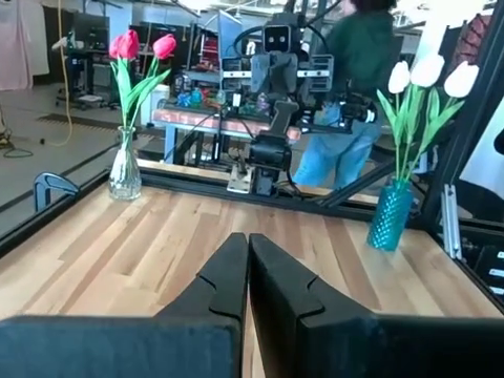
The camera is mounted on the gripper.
Q: How long is the teal vase in actual size?
A: 135 mm.
